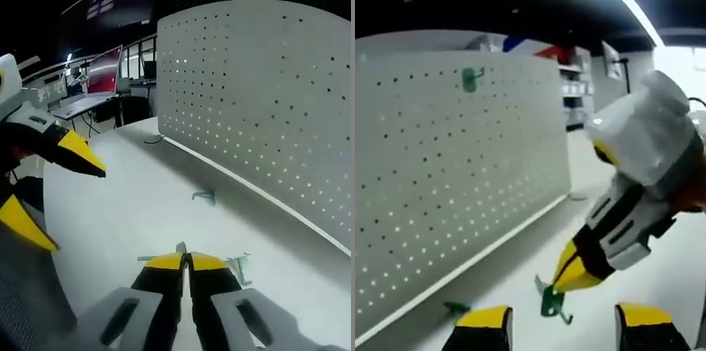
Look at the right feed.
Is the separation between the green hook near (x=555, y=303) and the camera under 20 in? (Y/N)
Y.
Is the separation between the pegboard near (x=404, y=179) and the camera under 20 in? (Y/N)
Y.
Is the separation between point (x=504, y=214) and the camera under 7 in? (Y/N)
N.
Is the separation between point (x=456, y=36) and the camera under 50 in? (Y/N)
N.
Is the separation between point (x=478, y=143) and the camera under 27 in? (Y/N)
Y.
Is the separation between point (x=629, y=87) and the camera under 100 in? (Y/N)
Y.
